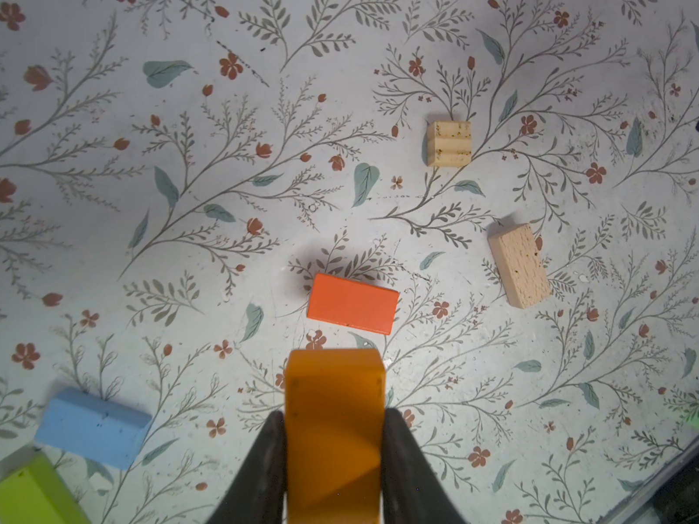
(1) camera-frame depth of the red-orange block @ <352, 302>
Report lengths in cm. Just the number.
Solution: 20.2
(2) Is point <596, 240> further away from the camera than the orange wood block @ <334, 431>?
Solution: Yes
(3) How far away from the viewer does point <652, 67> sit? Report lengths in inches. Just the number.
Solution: 10.8
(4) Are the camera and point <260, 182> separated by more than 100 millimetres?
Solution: Yes
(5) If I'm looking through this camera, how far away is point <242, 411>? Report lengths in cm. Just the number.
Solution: 22.0
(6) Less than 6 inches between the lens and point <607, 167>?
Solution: No
